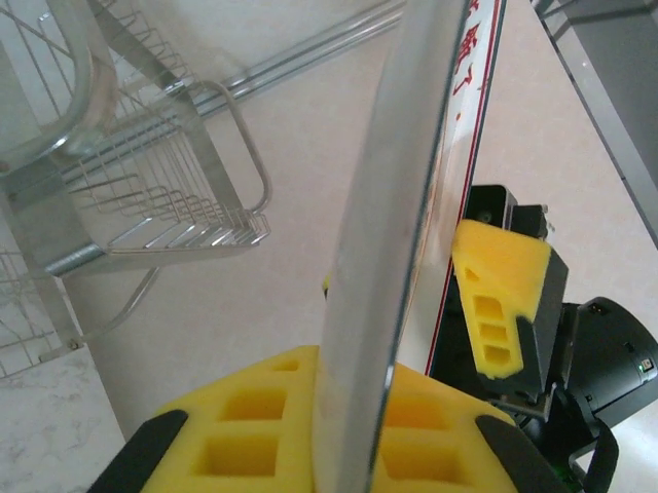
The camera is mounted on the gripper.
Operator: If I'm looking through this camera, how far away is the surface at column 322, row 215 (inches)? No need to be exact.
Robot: about 28in
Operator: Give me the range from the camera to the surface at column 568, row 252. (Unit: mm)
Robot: about 661mm
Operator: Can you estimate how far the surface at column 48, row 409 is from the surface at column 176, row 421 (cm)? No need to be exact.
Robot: about 64cm
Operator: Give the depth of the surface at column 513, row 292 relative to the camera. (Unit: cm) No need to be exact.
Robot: about 14cm
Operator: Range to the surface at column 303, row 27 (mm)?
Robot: about 651mm
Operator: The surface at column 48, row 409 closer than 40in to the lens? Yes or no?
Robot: yes
